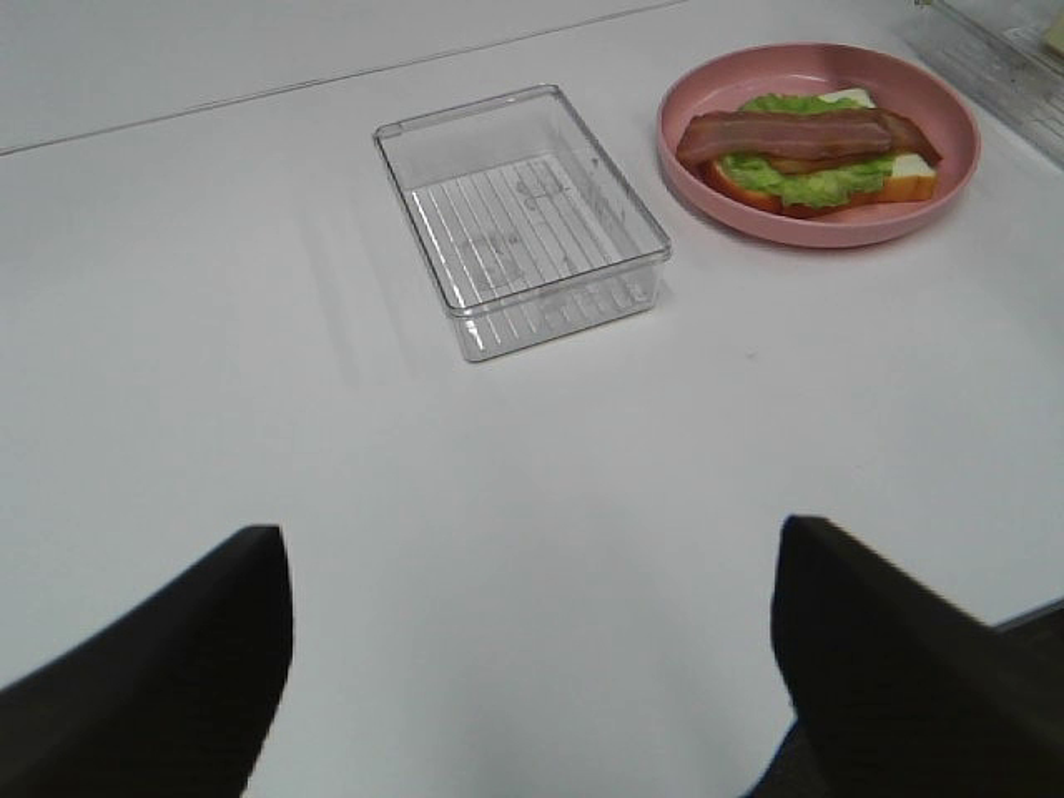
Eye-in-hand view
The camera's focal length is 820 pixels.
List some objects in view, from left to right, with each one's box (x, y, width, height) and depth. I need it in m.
- pink plate: [657, 43, 324, 205]; 0.623 m
- sandwich: [677, 88, 264, 130]; 0.532 m
- bacon strip: [677, 108, 264, 60]; 0.536 m
- green lettuce: [720, 95, 174, 113]; 0.521 m
- bacon strip: [766, 153, 103, 22]; 0.530 m

